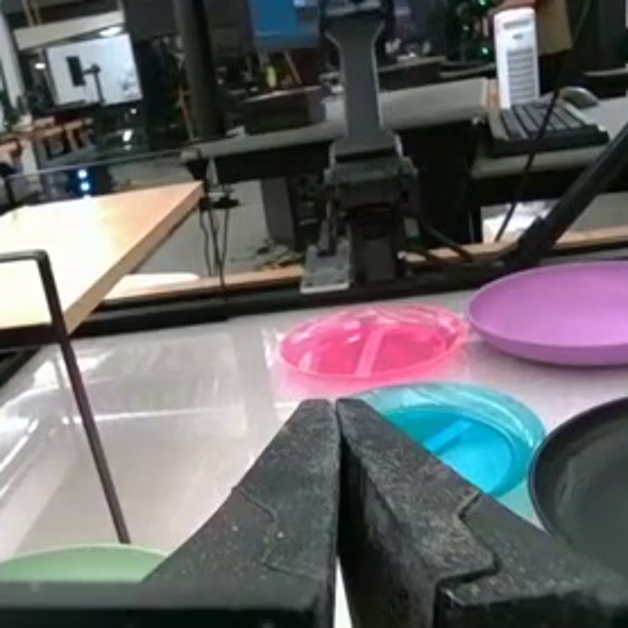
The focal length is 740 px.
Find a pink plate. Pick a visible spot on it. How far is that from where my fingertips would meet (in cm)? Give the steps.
Where the fingertips would meet: pixel (337, 447), depth ~ 11.0 cm
Pink plate: pixel (370, 343), depth ~ 63.1 cm
Forward = object depth - fingertip depth = 63.1 - 11.0 = 52.1 cm
Right of the fingertips ~ 7.7 cm
Down from the fingertips ~ 0.2 cm
Total distance = sqrt(forward**2 + right**2 + down**2) = sqrt(52.1**2 + 7.7**2 + 0.2**2) = 52.7 cm
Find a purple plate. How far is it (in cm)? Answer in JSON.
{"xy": [588, 314], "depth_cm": 61.3}
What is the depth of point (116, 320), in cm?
80.0
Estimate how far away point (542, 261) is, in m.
0.734
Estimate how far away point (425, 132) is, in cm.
92.5
